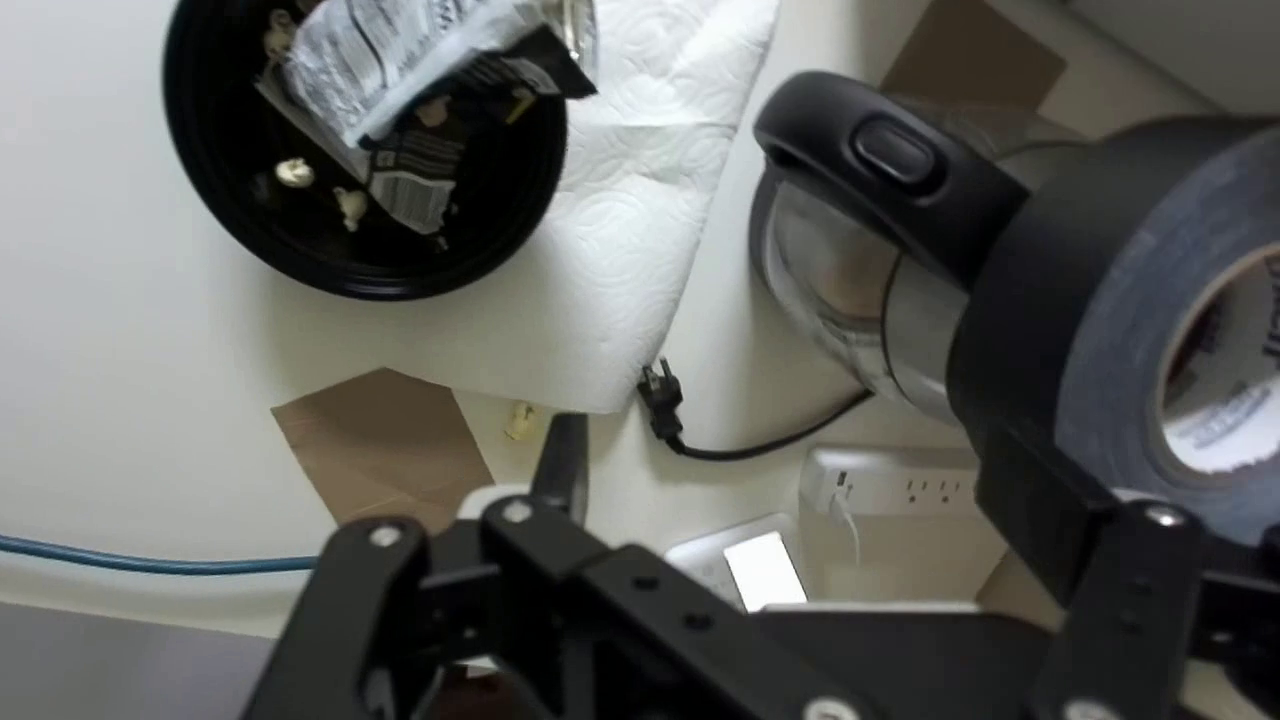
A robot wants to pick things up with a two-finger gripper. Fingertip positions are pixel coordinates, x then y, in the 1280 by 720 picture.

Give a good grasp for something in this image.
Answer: [[887, 517], [922, 436]]

